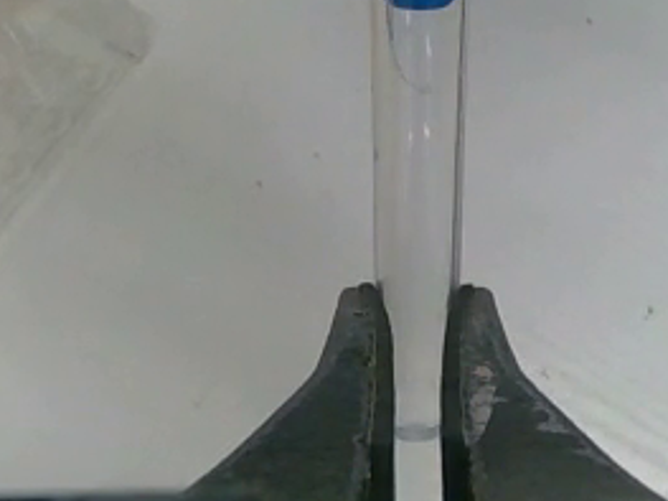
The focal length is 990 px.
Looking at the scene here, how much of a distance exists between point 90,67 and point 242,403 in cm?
12.2

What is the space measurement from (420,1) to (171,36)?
0.23 meters

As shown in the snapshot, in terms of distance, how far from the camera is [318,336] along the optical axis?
305 mm

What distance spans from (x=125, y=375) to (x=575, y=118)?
165 mm

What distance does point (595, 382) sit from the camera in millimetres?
300

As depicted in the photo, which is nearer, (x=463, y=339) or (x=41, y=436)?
(x=463, y=339)

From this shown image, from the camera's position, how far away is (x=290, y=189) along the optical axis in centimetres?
31.9

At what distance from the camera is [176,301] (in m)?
0.31

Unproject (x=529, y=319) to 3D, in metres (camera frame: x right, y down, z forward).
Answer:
(0.061, 0.021, 0.306)

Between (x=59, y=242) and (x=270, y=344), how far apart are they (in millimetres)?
72

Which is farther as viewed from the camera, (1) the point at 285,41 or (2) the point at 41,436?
(1) the point at 285,41

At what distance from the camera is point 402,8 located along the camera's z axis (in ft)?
0.39

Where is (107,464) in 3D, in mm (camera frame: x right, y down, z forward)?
(-63, 60, 293)

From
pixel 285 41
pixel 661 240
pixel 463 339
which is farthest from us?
pixel 285 41

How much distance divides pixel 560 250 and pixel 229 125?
0.374 ft

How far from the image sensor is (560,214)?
1.040 feet

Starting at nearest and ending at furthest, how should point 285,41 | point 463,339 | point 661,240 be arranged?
1. point 463,339
2. point 661,240
3. point 285,41

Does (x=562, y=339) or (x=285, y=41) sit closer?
(x=562, y=339)

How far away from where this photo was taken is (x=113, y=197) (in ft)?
1.04

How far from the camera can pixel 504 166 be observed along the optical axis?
1.056 ft

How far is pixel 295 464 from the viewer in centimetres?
8.6

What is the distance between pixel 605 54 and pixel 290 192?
0.12m

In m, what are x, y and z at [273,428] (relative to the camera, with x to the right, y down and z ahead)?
(-0.006, 0.017, 0.096)
